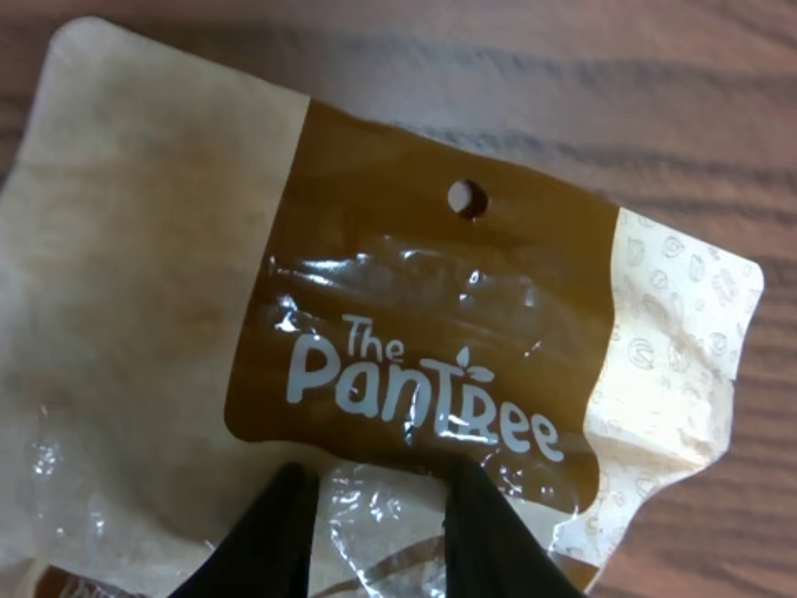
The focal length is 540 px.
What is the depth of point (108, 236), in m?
0.09
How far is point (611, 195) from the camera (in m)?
0.12
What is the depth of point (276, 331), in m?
0.09
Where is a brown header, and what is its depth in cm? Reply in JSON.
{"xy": [429, 321], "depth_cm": 9.6}
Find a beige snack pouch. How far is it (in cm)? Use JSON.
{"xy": [293, 288], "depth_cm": 9.1}
